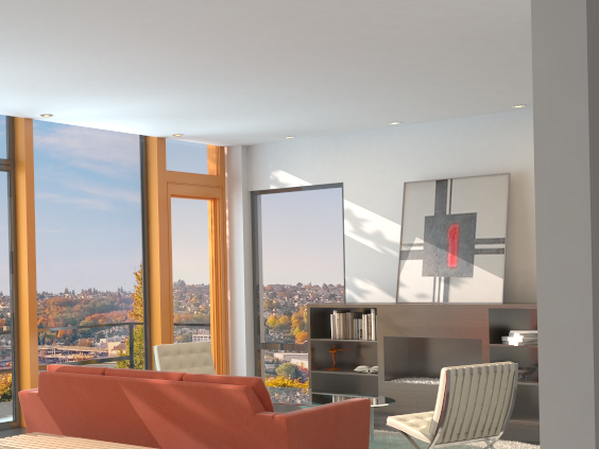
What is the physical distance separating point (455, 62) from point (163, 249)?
15.2 feet

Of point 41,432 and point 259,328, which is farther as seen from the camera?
point 259,328

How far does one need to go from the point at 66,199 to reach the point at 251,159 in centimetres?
279

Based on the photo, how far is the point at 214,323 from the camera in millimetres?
11846

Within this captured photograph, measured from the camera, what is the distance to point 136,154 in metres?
11.0

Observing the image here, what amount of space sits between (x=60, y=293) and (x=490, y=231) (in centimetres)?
456

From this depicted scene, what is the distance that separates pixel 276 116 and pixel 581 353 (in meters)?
6.42

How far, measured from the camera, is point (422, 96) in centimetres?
906

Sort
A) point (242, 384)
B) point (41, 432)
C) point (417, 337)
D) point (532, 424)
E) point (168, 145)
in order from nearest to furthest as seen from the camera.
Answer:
point (242, 384)
point (41, 432)
point (532, 424)
point (417, 337)
point (168, 145)

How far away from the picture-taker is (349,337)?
10.5m

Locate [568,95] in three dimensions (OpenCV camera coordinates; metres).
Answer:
(1.06, -0.51, 3.89)

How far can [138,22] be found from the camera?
20.0 ft

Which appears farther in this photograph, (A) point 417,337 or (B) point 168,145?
(B) point 168,145

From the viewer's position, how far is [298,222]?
11.7 meters

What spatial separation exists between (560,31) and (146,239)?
7.68m

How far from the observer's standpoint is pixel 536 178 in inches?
155

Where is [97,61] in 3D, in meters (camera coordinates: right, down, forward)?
(-1.53, -1.24, 7.09)

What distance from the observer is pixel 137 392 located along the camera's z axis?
6405 mm

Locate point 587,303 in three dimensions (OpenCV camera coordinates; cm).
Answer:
(113, 31, 381)

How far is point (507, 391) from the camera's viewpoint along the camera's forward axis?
696 centimetres

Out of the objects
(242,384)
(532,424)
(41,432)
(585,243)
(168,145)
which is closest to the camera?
(585,243)

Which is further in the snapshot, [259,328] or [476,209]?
[259,328]

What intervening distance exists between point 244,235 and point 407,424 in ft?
17.6
